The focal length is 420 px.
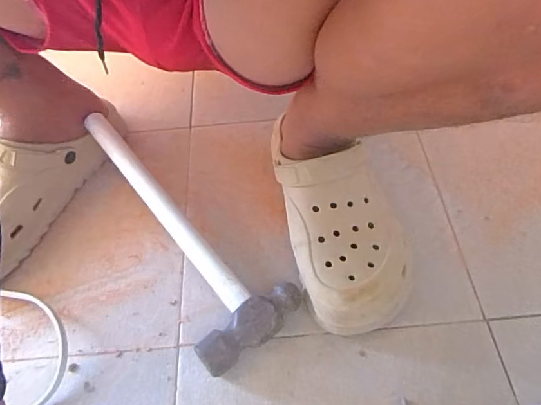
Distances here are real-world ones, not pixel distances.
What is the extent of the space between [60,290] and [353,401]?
1.014 feet

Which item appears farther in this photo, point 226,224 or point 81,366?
point 226,224

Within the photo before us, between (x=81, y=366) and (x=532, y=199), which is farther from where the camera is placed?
(x=532, y=199)

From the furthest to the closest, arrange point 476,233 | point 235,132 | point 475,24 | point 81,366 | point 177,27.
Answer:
point 235,132, point 476,233, point 81,366, point 177,27, point 475,24

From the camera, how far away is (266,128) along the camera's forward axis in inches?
22.58

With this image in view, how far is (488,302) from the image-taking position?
1.334 feet

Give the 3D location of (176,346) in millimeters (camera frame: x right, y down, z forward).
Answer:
(-89, 136, 400)

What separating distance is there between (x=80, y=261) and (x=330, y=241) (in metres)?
0.27

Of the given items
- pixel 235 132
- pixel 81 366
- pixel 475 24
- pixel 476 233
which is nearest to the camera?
pixel 475 24

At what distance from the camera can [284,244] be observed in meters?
0.46

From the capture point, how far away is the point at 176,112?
59.6 centimetres

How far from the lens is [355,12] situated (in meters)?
0.19

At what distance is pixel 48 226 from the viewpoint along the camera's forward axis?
48.1 cm

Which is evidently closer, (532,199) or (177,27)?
(177,27)

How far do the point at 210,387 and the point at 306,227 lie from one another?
0.550 feet

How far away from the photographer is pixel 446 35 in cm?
15.7

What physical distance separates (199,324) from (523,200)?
37.5cm

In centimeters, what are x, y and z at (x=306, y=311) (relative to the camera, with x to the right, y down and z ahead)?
(3.5, 10.5, 40.6)

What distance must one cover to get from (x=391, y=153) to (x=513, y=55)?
0.38m

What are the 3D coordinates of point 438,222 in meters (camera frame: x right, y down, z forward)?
(0.185, 0.022, 0.463)

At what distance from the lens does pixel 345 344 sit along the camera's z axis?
39.2 centimetres

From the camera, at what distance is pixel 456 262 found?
432 millimetres

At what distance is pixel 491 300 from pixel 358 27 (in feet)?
1.08
